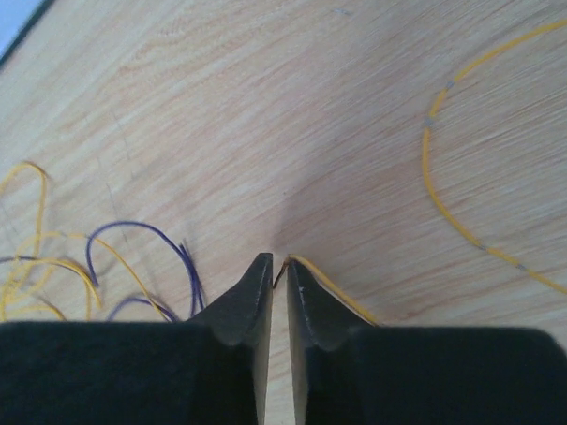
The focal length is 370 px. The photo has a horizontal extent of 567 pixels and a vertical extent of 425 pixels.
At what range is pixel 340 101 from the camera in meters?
0.144

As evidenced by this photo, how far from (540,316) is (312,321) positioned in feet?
0.272

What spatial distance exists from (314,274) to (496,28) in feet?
0.348

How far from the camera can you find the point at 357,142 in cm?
14.1

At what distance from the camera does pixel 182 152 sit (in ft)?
0.601

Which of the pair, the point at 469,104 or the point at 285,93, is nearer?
the point at 469,104

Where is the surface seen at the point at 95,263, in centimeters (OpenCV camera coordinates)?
(-11.1, 3.0, 21.7)

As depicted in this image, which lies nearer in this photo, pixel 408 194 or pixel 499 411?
pixel 499 411

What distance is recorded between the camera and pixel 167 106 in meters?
0.187

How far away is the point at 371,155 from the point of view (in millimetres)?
139

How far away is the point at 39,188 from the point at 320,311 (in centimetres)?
23.2

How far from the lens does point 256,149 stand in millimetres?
163

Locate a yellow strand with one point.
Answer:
(426, 168)

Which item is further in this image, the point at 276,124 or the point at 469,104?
the point at 276,124

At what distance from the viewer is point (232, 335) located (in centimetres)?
7.3

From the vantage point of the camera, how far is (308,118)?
0.151m

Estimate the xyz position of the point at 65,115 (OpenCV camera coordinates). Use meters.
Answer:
(-0.134, -0.059, 0.227)

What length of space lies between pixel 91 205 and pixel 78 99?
0.064 m
